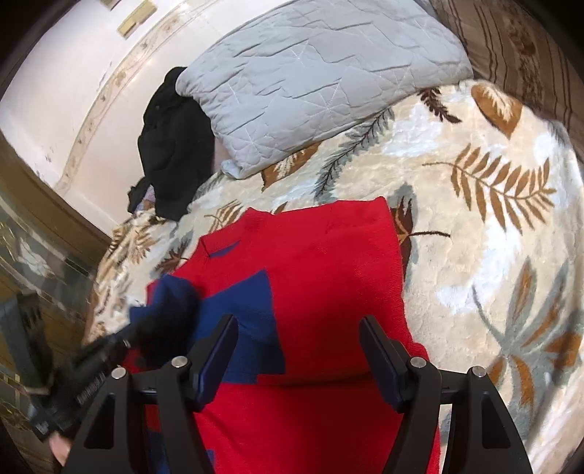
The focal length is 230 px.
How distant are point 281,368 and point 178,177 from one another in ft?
1.72

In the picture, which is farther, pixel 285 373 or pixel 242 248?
pixel 242 248

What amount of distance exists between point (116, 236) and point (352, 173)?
86.5 centimetres

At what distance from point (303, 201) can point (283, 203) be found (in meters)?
0.03

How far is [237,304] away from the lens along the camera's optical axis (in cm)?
24.4

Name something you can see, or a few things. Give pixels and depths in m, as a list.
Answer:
- grey quilted pillow [310,73]: 0.285 m
- leaf-patterned blanket [474,226]: 0.165 m
- red sweater [328,255]: 0.219 m

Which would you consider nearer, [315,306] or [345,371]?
[345,371]

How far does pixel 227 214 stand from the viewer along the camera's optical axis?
1.254ft

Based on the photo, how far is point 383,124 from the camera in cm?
29.7

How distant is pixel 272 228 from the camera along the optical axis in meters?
0.28

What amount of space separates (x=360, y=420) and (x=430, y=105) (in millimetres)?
422

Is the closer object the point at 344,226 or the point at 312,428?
the point at 312,428

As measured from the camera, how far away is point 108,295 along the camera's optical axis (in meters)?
0.57

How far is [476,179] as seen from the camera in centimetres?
18.3

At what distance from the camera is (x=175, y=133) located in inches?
17.94

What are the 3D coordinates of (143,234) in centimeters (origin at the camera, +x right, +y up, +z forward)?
(-45.8, 6.7, 55.9)

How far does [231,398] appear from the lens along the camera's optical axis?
0.619 ft

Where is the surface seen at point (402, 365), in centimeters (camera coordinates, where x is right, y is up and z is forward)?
(4.1, -4.2, 7.2)
